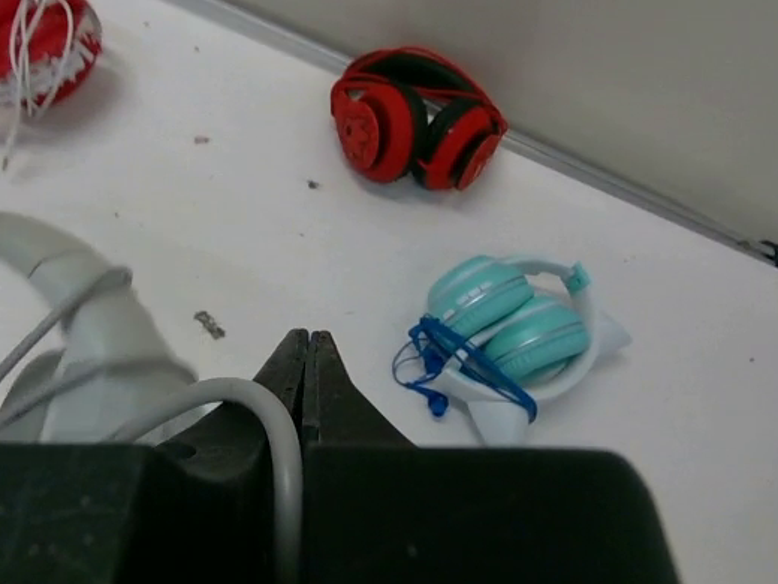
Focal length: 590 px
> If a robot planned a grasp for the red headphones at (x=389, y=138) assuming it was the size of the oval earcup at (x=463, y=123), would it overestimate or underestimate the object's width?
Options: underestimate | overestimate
underestimate
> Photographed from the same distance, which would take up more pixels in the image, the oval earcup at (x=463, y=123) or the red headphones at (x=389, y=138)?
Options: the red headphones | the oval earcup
the red headphones
